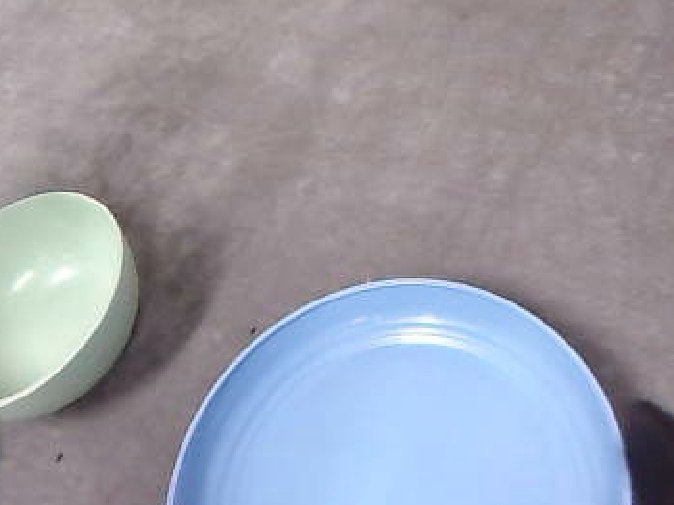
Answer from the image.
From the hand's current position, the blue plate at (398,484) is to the right.
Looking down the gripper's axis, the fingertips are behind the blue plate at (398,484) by 21 centimetres.
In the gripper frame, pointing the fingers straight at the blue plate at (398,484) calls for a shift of 4 centimetres to the right and 17 centimetres down.
